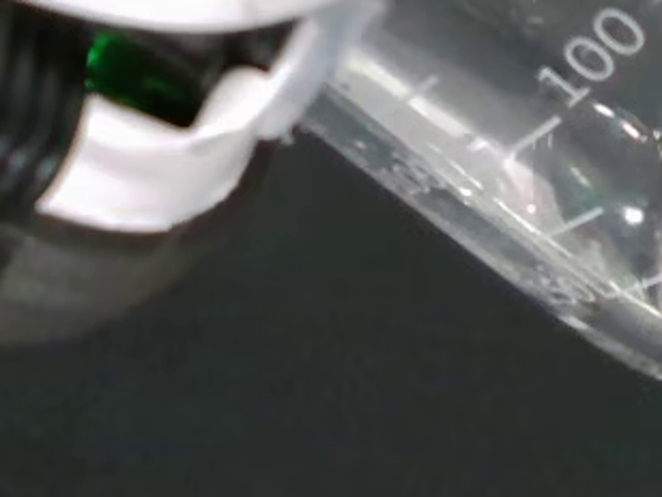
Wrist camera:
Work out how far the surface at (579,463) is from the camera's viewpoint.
around 25.0 centimetres
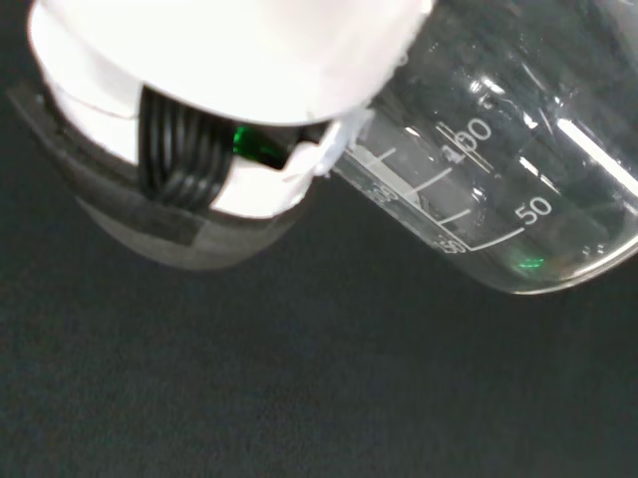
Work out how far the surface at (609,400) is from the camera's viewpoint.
around 36.7 centimetres
